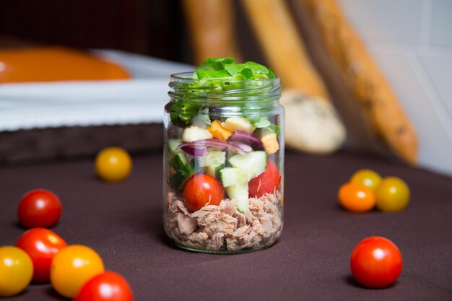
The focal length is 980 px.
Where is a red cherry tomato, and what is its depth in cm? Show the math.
Location: (41, 250)
Edges: (39, 228), (44, 281)
Apparent span = sqrt((44 - 39)**2 + (281 - 228)**2) = 53 px
Physical span ~ 3.2 cm
Distance = focal length * physical span / apparent span = 980 * 3.2 / 53 = 59.2 cm
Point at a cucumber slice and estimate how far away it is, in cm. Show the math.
Location: (250, 163)
Edges: (229, 162), (266, 163)
Apparent span = sqrt((266 - 229)**2 + (163 - 162)**2) = 37 px
Physical span ~ 2.3 cm
Distance = focal length * physical span / apparent span = 980 * 2.3 / 37 = 60.9 cm
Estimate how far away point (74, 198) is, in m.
0.780
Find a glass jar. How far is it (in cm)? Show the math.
Location: (224, 164)
Edges: (222, 81), (224, 252)
Apparent span = sqrt((224 - 222)**2 + (252 - 81)**2) = 171 px
Physical span ~ 10.7 cm
Distance = focal length * physical span / apparent span = 980 * 10.7 / 171 = 61.3 cm
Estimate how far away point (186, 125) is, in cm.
61.1
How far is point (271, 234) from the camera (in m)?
0.628
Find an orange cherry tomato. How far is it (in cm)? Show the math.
Location: (74, 268)
Edges: (53, 287), (94, 251)
Apparent span = sqrt((94 - 53)**2 + (287 - 251)**2) = 55 px
Physical span ~ 3.1 cm
Distance = focal length * physical span / apparent span = 980 * 3.1 / 55 = 55.2 cm
